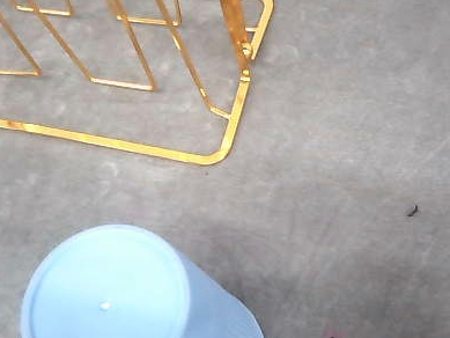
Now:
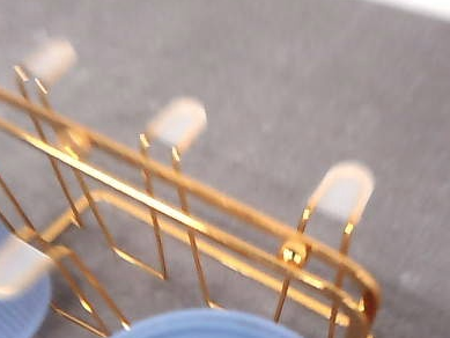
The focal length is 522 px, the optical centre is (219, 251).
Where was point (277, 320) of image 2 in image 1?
[178, 11]
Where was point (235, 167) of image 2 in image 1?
out of view
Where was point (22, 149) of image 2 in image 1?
out of view
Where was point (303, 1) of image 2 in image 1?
out of view
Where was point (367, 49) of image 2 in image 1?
out of view
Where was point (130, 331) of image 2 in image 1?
moved
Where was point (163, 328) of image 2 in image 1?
moved
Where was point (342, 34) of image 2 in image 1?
out of view
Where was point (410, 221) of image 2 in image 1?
out of view
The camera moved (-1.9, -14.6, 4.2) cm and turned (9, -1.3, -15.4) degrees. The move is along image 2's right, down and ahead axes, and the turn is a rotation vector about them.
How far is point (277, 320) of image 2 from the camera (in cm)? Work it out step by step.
In image 1: (178, 11)
Lens distortion: small
With the camera's turn undone = (178, 11) rotated by (-9, 1.3, 15.4) degrees = (243, 103)
Shift in y = 103 − 320 = -217 px
Pixels from centre = 103 − 251 = -148 px
Depth = (focal length × move down − pixels from centre × move ahead) ÷ shift = (522 × (-14.6) − (-148) × 4.2) ÷ (-217) = (-7621.2 − (-621.6)) ÷ (-217) = -6999.6 ÷ (-217) = 32.3 cm
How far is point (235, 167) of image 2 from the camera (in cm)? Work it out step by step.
In image 1: out of view, so can't triangulate
Depth by eye ≈ 40.2 cm
